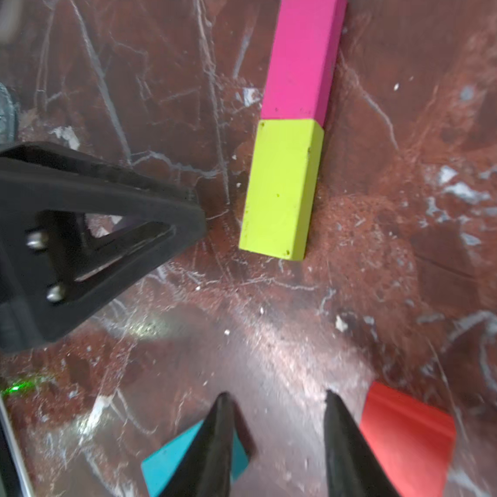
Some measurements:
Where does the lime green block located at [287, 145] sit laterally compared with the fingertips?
4mm right
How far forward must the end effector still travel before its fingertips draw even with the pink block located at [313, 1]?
approx. 101mm
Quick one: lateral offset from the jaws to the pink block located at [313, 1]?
15mm right
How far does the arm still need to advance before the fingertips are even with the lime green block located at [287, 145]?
approx. 76mm
